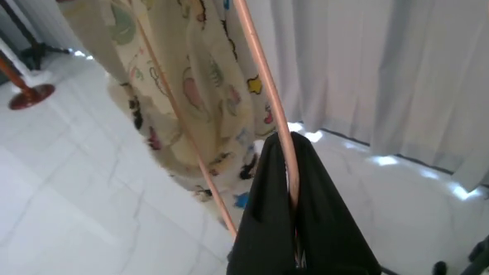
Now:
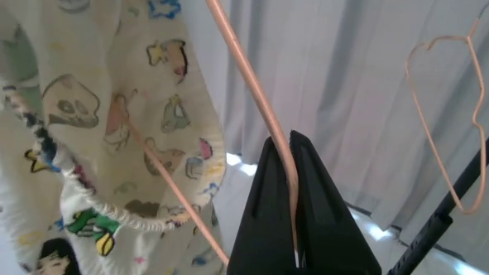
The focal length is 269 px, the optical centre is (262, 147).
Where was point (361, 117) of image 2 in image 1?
[434, 68]
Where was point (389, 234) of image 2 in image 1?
[478, 193]
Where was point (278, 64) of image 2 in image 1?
[328, 24]
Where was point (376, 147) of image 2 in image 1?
[454, 101]
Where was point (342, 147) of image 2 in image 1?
[412, 104]
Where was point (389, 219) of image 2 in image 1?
[476, 179]
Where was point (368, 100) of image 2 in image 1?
[441, 48]
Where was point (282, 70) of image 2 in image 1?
[334, 31]
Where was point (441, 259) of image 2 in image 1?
out of view
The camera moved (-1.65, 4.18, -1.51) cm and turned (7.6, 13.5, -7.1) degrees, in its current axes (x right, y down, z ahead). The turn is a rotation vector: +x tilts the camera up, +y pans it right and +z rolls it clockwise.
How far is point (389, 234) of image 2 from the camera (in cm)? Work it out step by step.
Match in image 1: (478, 193)
Lens distortion: small
With the camera's turn undone = (478, 193) rotated by (-7.6, -13.5, 7.1) degrees = (386, 242)
Shift in y = 242 - 234 = 8 px, too small to triangulate
Depth by eye ~ 129.5 cm
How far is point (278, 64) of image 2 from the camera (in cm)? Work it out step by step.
Match in image 1: (328, 24)
Lens distortion: small
With the camera's turn undone = (328, 24) rotated by (-7.6, -13.5, 7.1) degrees = (273, 73)
Shift in y = 73 - 64 = 9 px, too small to triangulate
Depth by eye ~ 117.4 cm
